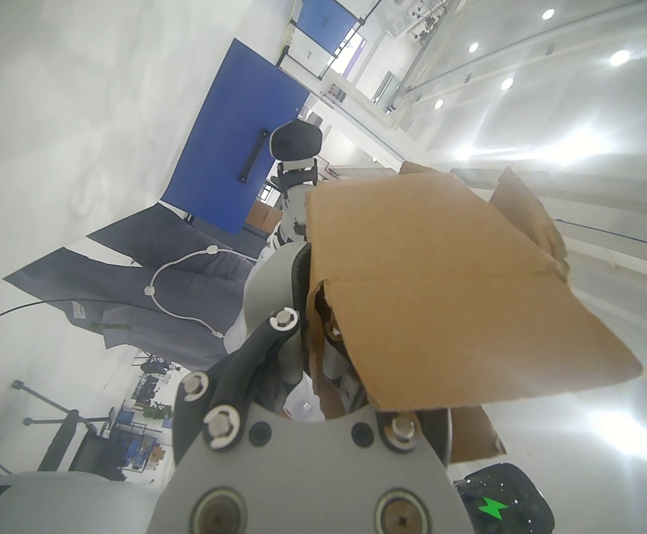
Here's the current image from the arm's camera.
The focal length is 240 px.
The estimated depth of the surface at x=123, y=226 from the camera is 0.71 m.
Measured from the camera, the surface at x=144, y=295 is 0.65 m away.
Checking the surface at x=376, y=379 against the surface at x=363, y=49, the farther from the camera turns out to be the surface at x=363, y=49.
